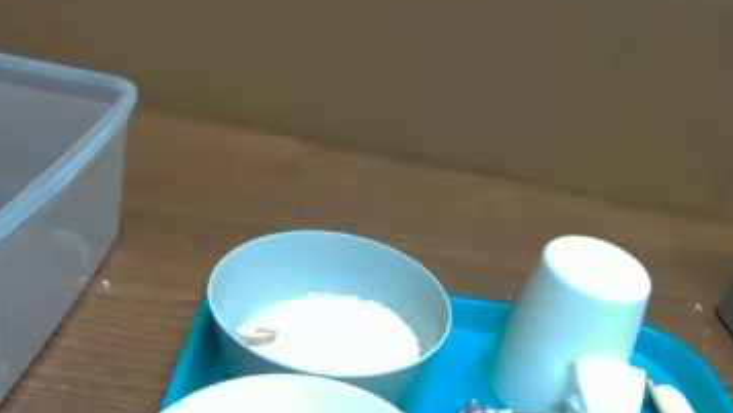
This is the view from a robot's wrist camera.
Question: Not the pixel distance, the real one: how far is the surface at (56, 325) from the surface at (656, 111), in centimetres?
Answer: about 50.4 cm

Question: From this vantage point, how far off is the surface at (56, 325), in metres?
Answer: about 0.353 m

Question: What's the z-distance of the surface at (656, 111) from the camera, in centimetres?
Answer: about 58.9 cm

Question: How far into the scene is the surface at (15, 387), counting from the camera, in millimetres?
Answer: about 314 mm

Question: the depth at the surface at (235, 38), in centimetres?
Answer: about 58.6 cm

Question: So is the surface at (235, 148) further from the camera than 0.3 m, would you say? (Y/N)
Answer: Y

